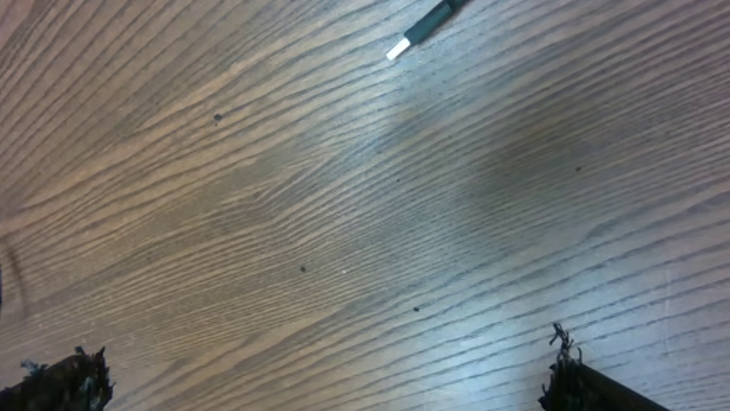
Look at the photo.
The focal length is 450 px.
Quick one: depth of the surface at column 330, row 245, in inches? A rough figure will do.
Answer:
11 inches
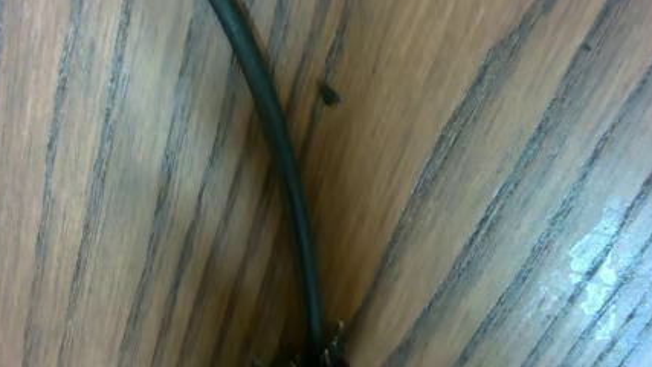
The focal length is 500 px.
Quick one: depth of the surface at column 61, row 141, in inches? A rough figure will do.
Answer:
3 inches
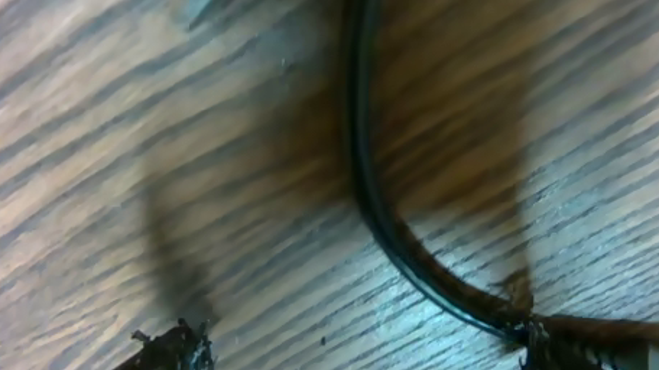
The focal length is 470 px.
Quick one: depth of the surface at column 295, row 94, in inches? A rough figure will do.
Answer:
3 inches
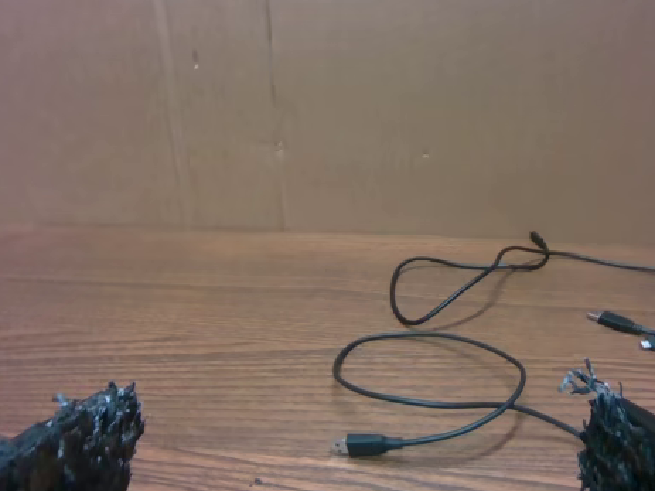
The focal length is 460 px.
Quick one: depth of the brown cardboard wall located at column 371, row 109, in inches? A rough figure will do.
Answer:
23 inches
